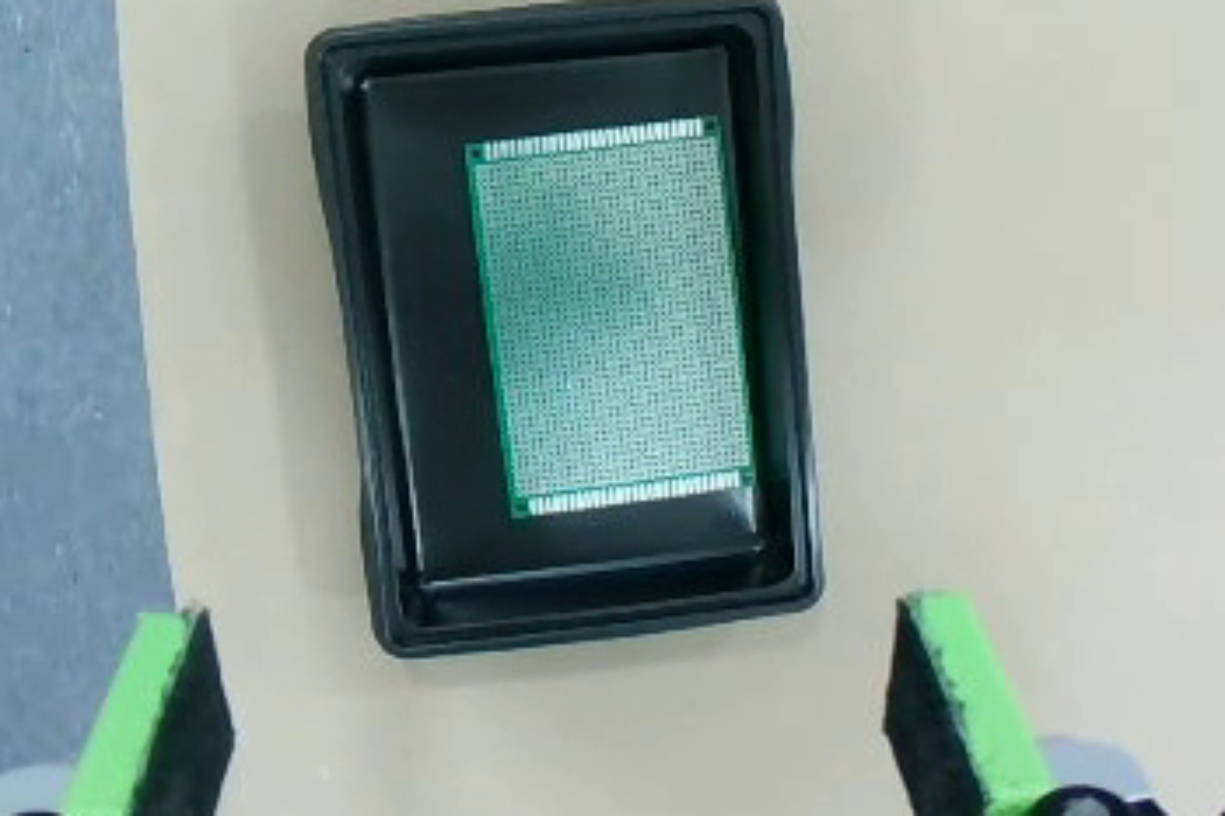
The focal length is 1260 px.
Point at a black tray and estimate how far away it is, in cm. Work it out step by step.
Pixel: (428, 99)
Edges: (538, 10), (608, 633)
Size in the image = sqrt((608 - 538)^2 + (633 - 10)^2) = 627 px
Actual size: about 18.9 cm
Distance = focal length * actual size / size in the image = 1260 * 18.9 / 627 = 38.0 cm
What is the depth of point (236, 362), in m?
0.389
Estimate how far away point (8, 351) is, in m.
1.255
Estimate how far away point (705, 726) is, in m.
0.411
